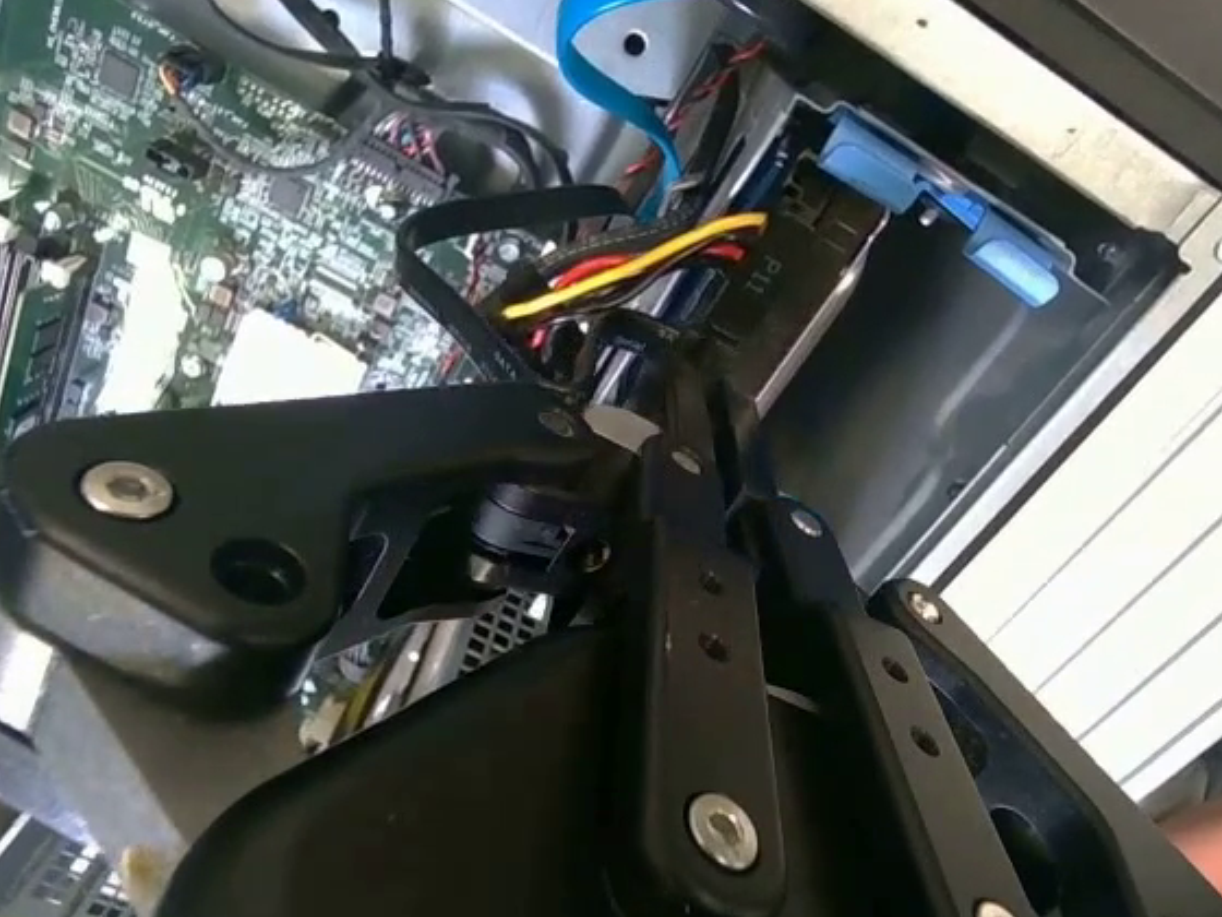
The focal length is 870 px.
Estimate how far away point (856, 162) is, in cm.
14.1
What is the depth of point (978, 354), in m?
0.19
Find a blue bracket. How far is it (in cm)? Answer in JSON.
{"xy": [860, 158], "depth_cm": 14.0}
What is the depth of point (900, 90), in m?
0.14
